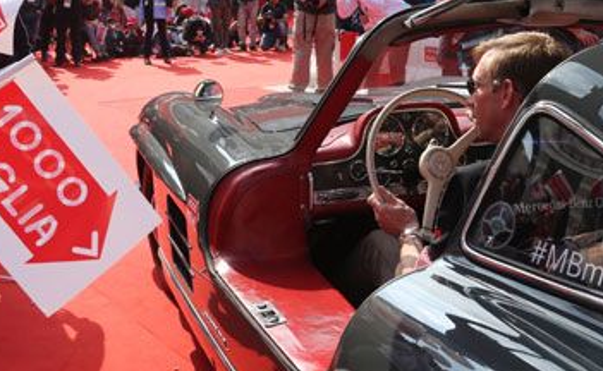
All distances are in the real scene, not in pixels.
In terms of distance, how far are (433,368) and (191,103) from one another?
2628mm

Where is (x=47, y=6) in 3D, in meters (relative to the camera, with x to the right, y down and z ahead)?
(-3.90, -2.76, 11.52)

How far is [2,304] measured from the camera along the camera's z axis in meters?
3.77

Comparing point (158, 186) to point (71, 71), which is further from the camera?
point (71, 71)

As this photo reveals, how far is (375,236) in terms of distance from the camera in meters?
2.80

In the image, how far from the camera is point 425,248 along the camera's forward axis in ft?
6.54

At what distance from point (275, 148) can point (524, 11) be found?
1.08 metres

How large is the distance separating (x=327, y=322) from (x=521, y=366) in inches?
41.2

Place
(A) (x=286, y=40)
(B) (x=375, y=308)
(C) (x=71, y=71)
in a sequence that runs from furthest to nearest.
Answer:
(A) (x=286, y=40)
(C) (x=71, y=71)
(B) (x=375, y=308)

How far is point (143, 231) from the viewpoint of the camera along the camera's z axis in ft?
6.21

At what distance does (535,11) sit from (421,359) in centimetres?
155

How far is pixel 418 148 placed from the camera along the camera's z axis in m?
3.09

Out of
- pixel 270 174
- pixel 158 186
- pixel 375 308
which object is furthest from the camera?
pixel 158 186

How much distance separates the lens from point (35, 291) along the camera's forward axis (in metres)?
1.84

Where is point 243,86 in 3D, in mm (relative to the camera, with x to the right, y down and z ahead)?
(-779, -1327, 10024)

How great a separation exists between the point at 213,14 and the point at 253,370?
1267cm

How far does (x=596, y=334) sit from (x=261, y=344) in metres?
1.07

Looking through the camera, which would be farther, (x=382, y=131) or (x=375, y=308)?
(x=382, y=131)

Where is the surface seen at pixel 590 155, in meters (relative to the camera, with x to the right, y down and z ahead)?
(0.57, -0.06, 1.46)

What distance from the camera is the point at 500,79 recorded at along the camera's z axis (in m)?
2.14

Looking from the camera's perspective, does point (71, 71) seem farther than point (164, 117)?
Yes

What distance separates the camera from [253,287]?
8.34 ft

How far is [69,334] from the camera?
11.3ft
